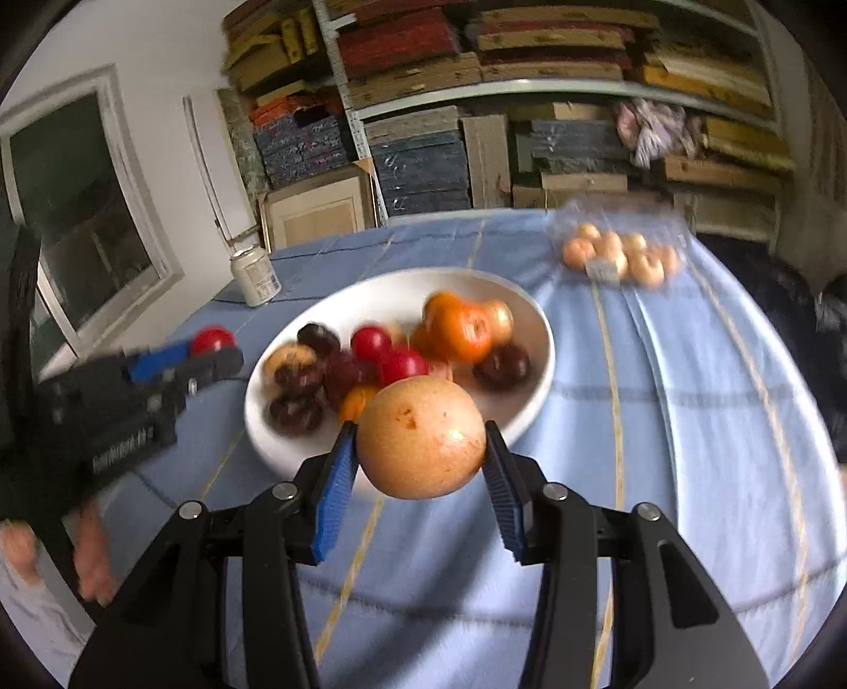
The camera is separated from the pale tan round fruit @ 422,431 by 96 mm.
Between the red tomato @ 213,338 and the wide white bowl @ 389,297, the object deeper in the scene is the wide white bowl.
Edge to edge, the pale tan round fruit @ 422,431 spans 43 mm.
